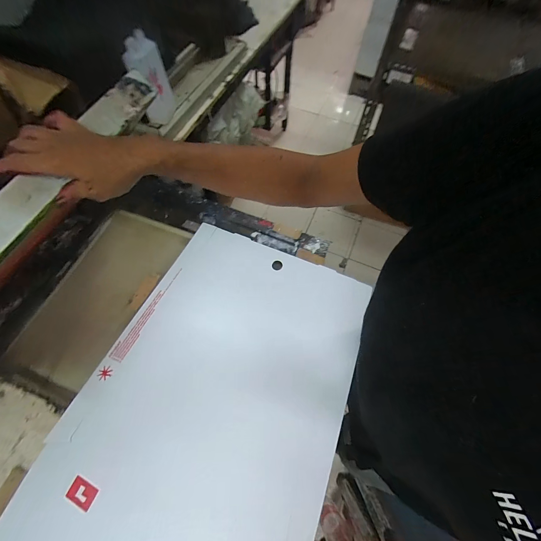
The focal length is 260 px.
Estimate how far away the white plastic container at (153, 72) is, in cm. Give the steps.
Edges: (132, 32), (167, 124)
True span: about 29.3 cm
Span in the image = sqrt((167 - 132)^2 + (124 - 32)^2) = 98 px
Depth = focal length * true span / span in the image = 260 * 29.3 / 98 = 77.7 cm
